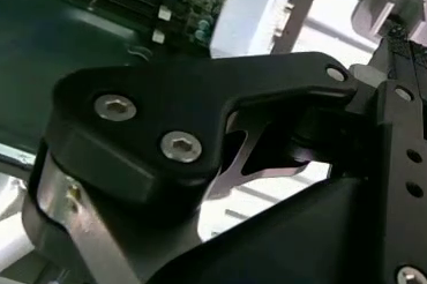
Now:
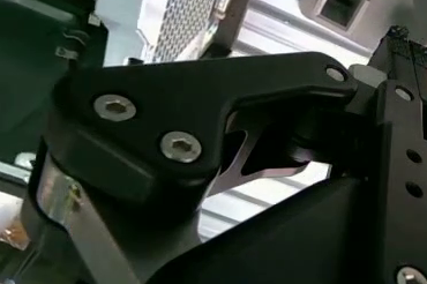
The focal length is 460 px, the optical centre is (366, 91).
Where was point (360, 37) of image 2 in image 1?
hidden
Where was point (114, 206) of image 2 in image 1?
on the gripper
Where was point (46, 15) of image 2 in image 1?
[110, 32]
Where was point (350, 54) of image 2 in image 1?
hidden
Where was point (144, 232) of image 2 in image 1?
on the gripper
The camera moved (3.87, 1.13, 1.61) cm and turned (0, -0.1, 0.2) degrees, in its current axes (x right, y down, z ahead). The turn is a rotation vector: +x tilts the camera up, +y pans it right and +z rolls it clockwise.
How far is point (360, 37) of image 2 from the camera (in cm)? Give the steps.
In image 1: hidden, so can't triangulate
Depth by eye ≈ 35.5 cm
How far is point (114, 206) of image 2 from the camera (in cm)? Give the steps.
In image 1: it moves with the camera, so can't triangulate
Depth by eye ≈ 7.0 cm
